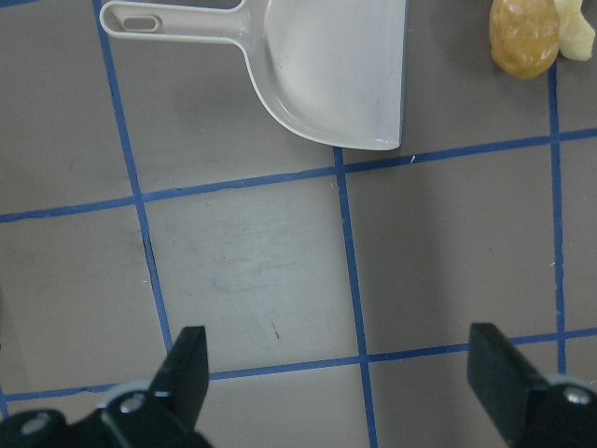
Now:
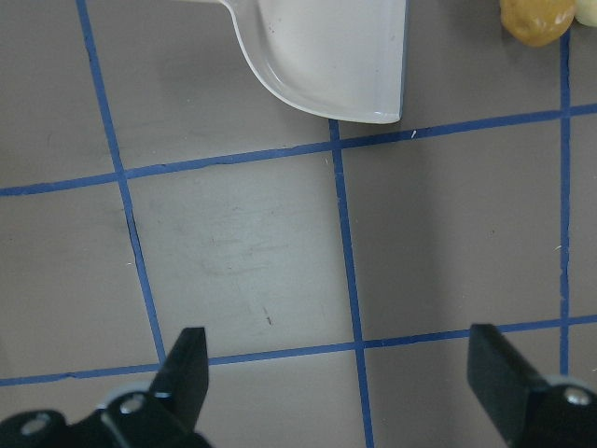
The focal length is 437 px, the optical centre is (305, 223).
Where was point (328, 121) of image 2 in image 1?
[333, 149]
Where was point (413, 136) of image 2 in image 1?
[412, 161]
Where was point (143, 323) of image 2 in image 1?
[157, 339]
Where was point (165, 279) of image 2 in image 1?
[179, 296]
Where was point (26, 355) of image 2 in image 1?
[45, 370]
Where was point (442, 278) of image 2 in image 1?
[442, 294]
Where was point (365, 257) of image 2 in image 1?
[368, 274]
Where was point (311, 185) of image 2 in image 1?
[316, 207]
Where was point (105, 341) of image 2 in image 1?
[121, 356]
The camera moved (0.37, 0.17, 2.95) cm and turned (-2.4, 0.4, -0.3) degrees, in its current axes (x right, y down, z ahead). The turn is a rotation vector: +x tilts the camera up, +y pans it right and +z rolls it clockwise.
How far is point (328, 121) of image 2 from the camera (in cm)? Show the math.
Match in image 1: (333, 149)
Lens distortion: small
Without the rotation = (333, 149) rotated by (2.4, -0.4, 0.3) degrees = (331, 130)
Shift in y = 130 − 121 = 9 px, too small to triangulate
Estimated depth ≈ 46.0 cm
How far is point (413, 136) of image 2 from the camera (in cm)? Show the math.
Match in image 1: (412, 161)
Lens distortion: small
Without the rotation = (412, 161) rotated by (2.4, -0.4, 0.3) degrees = (410, 143)
Shift in y = 143 − 136 = 7 px, too small to triangulate
Estimated depth ≈ 46.1 cm
